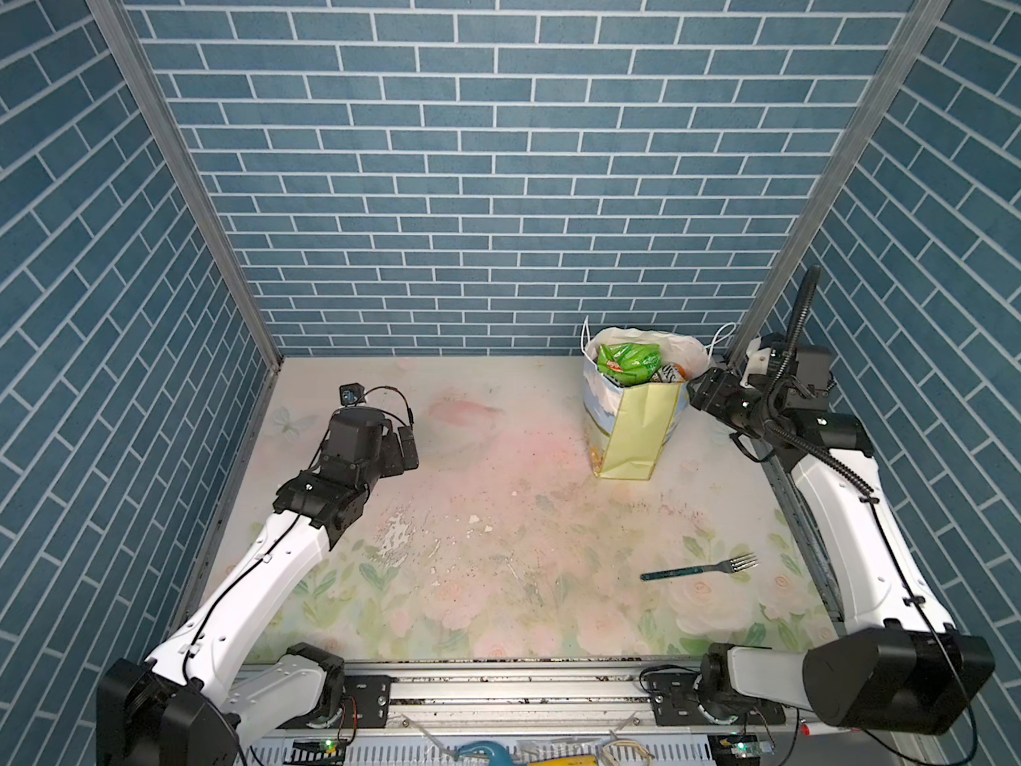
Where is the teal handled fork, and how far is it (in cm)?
(740, 563), 89.0 cm
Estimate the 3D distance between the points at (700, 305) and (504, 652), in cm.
88.8
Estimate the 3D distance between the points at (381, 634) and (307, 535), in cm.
40.1
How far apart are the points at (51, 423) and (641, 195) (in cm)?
103.3
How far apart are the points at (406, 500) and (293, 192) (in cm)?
65.4
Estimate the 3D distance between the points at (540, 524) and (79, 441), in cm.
75.3
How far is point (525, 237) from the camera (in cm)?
102.3
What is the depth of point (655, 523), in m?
0.957
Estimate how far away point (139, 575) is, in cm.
79.0
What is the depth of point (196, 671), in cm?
40.1
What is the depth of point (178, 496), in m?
0.895
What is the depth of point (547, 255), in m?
1.061
